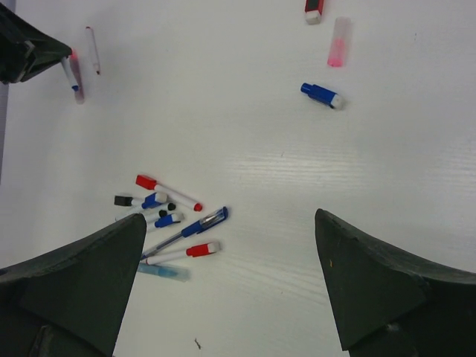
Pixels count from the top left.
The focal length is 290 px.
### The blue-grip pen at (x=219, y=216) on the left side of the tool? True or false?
True

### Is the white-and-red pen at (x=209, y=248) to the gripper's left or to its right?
Looks like left.

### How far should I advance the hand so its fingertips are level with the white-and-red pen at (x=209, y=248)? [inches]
2.4 inches along the approach axis.

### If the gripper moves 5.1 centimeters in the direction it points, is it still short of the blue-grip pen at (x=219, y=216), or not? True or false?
True

